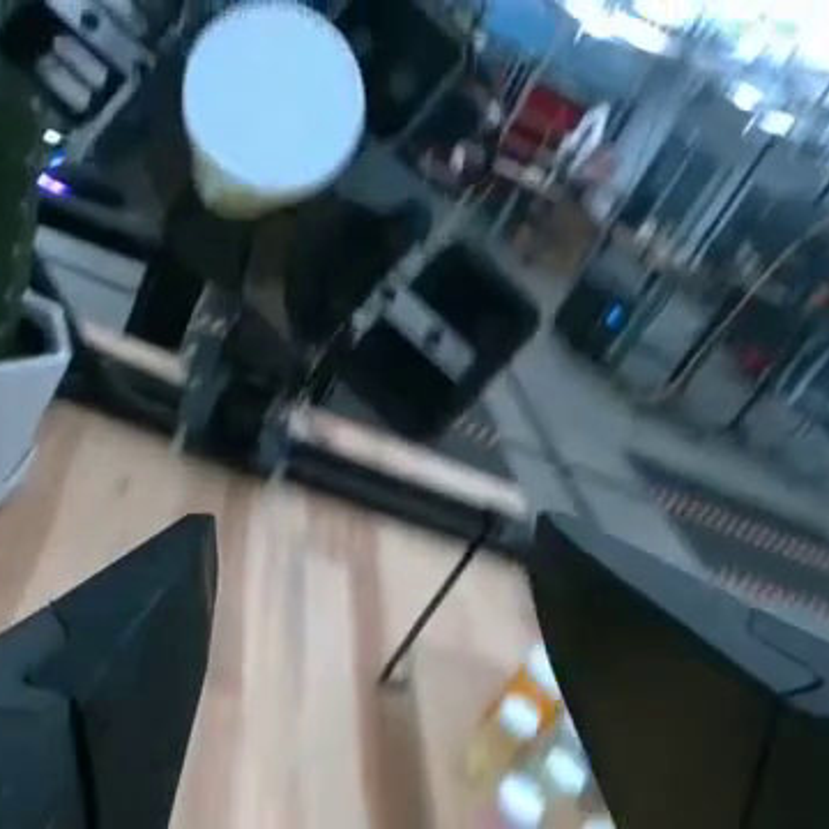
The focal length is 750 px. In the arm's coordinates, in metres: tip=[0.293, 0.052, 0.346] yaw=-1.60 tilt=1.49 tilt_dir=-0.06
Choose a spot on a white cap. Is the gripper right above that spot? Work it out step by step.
White cap: pixel (519, 715)
Spot straight below the gripper: below the image
Error right in the image ≈ 0.237 m
Error up in the image ≈ 0.264 m
Image right, in the arm's axes = (cos(yaw), sin(yaw)) = (cos(-1.60), sin(-1.60)) = (-0.029, -1.000)
Image up, in the arm's axes = (-sin(yaw), cos(yaw)) = (1.000, -0.029)
Move = error right × image right + error up × image up = 0.237 × (-0.029, -1.000) + 0.264 × (1.000, -0.029) = (0.257, -0.245) m
New position = tip + move = (0.293, 0.052) + (0.257, -0.245) = (0.550, -0.193) m
Distance to move = √(0.257² + (-0.245)²) = 0.355 m
Lined up (within 0.02 m)? 0.355 ≥ 0.02, so no
